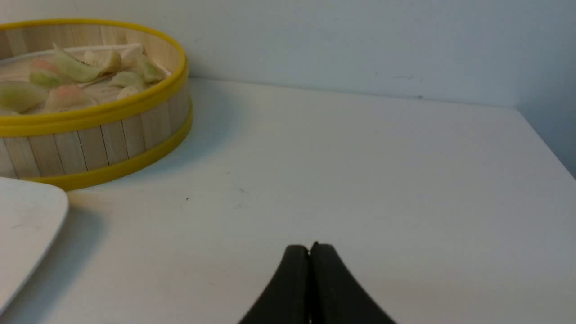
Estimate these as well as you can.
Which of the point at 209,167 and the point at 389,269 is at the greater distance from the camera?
The point at 209,167.
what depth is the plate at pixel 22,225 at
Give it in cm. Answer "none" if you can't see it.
31.3 cm.
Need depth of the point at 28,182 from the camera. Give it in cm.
32.9 cm.
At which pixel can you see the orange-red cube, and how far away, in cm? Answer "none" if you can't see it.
none
